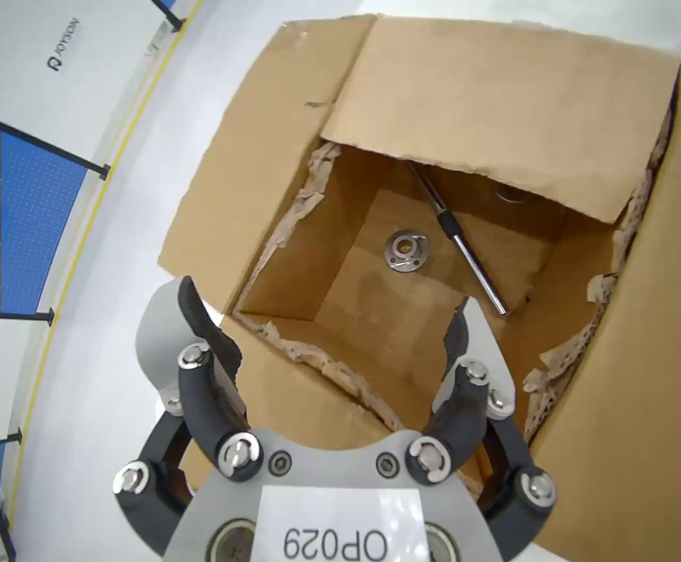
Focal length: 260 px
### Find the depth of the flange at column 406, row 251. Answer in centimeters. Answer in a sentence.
I'd say 33.1 cm.

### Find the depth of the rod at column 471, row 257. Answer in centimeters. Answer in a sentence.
I'd say 28.8 cm.

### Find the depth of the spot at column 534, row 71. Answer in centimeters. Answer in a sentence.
I'd say 16.5 cm.

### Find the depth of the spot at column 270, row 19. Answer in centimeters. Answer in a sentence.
I'd say 153.3 cm.

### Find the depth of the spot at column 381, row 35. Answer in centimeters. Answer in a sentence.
I'd say 21.5 cm.

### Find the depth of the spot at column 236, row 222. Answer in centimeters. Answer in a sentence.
I'd say 24.4 cm.

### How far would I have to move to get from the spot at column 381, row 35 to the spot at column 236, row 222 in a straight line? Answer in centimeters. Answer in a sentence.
My estimate is 21.4 cm.

